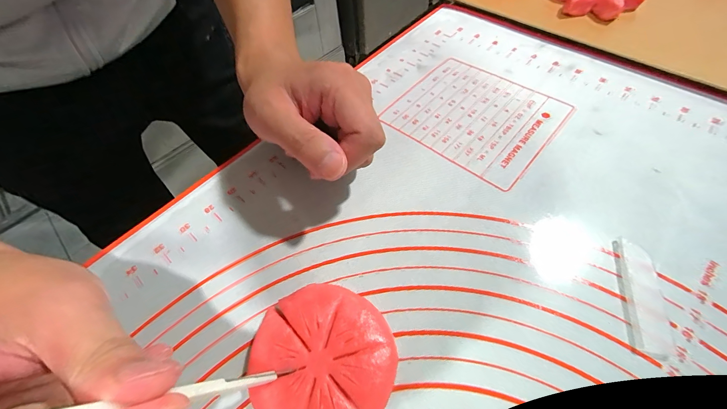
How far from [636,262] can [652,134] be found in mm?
101

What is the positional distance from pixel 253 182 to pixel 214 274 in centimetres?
7.0

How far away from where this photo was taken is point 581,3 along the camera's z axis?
0.285 meters

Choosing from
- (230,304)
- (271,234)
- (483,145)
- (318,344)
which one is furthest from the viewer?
(483,145)

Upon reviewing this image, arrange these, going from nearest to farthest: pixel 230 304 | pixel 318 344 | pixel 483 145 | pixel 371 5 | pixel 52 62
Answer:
pixel 318 344, pixel 230 304, pixel 483 145, pixel 52 62, pixel 371 5

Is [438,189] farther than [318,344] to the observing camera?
Yes

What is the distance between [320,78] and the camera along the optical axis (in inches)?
6.90

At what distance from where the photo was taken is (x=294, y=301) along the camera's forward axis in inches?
6.63

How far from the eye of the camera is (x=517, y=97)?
0.249 m

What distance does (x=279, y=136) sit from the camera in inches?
6.73

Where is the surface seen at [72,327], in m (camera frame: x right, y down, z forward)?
(-0.100, 0.042, 0.107)

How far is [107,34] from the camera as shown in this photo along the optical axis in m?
0.340

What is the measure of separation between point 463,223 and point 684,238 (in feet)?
0.398

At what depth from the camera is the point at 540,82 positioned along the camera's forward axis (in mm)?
257

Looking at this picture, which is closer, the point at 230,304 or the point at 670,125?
the point at 230,304

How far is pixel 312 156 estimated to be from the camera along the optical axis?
164 millimetres

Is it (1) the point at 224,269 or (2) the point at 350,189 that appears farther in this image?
(2) the point at 350,189

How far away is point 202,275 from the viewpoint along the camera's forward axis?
0.193 metres

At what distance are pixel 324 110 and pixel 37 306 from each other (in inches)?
5.80

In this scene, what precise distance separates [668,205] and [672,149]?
42 millimetres

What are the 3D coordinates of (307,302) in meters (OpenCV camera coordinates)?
(-0.030, 0.053, 0.167)

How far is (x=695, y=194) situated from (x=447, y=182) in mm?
145

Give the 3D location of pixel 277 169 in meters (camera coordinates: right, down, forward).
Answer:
(-0.065, -0.026, 0.233)
